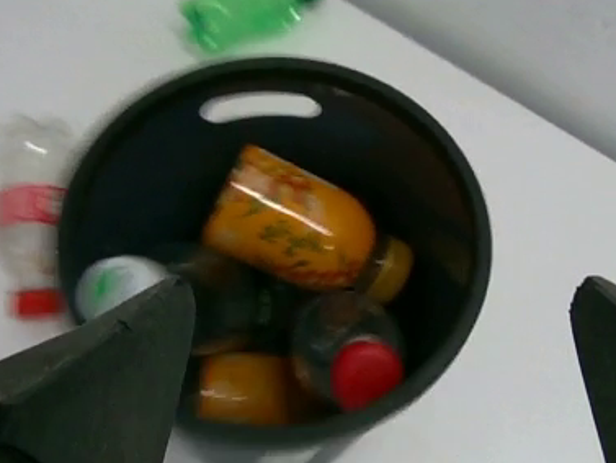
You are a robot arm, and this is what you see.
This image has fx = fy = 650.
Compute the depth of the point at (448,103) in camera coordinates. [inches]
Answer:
25.4in
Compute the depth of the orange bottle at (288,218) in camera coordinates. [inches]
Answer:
14.3in
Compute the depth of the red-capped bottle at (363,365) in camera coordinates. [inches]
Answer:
12.1in
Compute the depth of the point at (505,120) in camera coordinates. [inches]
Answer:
25.3in
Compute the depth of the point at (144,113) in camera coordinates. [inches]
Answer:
12.8in
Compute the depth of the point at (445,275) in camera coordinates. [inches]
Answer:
13.1in
